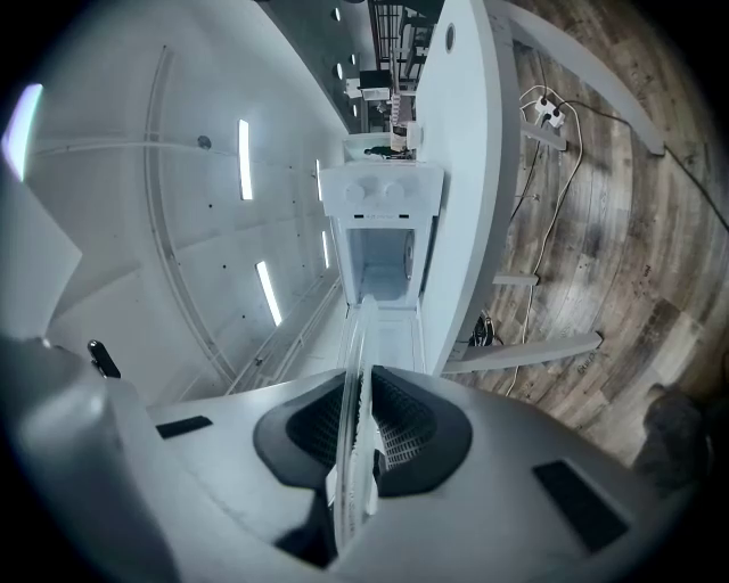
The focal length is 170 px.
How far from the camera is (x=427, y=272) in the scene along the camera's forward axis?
0.488 m

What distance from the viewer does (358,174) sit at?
11.34 inches

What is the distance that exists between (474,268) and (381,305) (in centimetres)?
38.3

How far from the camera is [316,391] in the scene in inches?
2.96

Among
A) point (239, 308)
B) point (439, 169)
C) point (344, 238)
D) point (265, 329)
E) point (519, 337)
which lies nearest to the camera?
point (439, 169)

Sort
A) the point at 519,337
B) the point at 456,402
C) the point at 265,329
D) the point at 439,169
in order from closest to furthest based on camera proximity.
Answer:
the point at 456,402 < the point at 439,169 < the point at 519,337 < the point at 265,329

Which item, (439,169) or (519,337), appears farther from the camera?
(519,337)

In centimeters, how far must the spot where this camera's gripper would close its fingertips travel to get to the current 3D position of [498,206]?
26.8

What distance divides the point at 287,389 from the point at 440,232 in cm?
40.0

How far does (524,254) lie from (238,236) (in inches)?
152.42

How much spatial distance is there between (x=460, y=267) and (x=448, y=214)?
0.124 meters

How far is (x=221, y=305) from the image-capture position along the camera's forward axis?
7.718 feet

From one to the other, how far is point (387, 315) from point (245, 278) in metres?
3.321

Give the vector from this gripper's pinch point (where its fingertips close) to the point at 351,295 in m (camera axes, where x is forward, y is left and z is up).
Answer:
(0.452, 0.045, 0.026)

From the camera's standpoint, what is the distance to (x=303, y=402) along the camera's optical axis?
0.065 metres

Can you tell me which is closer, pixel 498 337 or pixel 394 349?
pixel 394 349

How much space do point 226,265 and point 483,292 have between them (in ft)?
11.190

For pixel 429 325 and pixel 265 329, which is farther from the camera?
pixel 265 329

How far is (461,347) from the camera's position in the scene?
14.25 inches

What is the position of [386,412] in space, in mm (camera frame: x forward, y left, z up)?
(89, -11, -74)

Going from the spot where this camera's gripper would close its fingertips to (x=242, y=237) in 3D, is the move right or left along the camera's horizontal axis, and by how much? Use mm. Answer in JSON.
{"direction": "left", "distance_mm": 2329}

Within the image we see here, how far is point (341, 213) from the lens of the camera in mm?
351

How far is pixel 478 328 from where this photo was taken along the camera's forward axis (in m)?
1.247

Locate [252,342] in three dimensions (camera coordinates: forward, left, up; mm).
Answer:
(2998, 2305, -1101)

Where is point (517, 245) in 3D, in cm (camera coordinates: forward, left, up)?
(90.4, -98.8, 27.6)

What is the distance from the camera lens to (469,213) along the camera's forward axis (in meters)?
0.218

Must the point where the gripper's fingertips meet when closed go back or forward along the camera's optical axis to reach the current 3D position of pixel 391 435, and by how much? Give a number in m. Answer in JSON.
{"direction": "back", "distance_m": 0.023}
